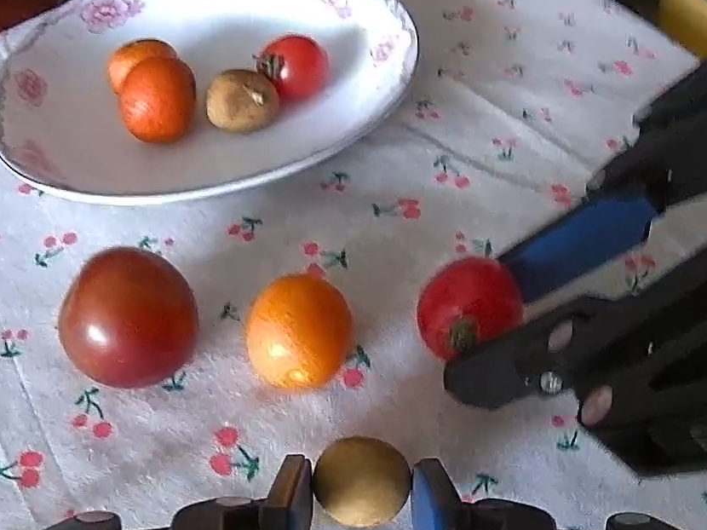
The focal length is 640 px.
Prompt: If this image had been mistakenly mirrored left-to-right, on which side of the small orange at <298, 327> would the dark red tomato at <473, 300> appear, left or right?
Response: Left

Prompt: For someone standing across from the camera and looking straight back at it, is the dark red tomato at <473, 300> to the left or right of the small orange at <298, 327>?
Response: Left

